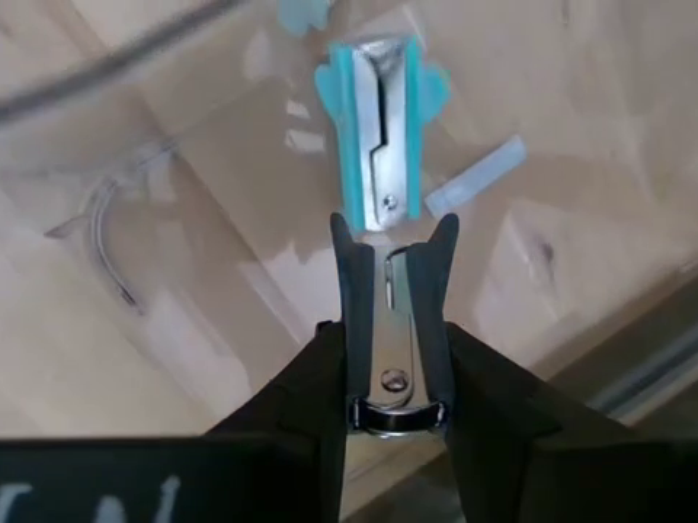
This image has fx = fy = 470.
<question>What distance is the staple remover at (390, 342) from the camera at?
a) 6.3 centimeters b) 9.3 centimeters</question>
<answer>b</answer>
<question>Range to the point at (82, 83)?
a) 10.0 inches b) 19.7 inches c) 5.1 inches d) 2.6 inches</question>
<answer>c</answer>
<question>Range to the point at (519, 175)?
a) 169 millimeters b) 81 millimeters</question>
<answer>a</answer>
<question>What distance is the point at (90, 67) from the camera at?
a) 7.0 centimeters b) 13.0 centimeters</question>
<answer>b</answer>
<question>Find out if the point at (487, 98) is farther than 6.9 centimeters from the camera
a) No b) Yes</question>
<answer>b</answer>
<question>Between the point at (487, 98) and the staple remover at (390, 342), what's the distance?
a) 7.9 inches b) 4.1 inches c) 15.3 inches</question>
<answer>b</answer>
